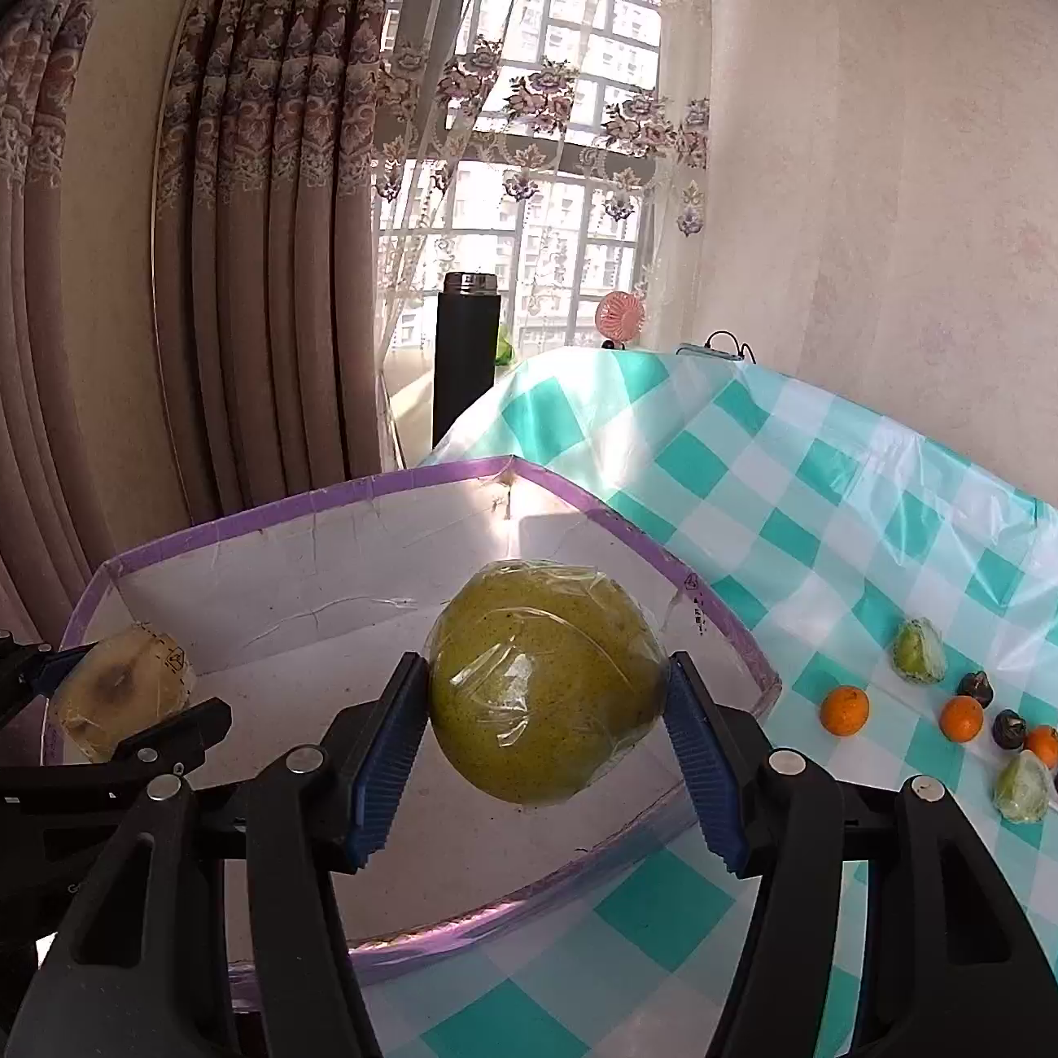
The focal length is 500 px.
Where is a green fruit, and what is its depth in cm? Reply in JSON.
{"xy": [548, 662], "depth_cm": 10.1}
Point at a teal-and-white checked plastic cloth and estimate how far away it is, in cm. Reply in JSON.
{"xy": [828, 523], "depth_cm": 44.0}
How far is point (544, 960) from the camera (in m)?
0.182
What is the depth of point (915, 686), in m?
0.338
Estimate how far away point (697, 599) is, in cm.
25.2
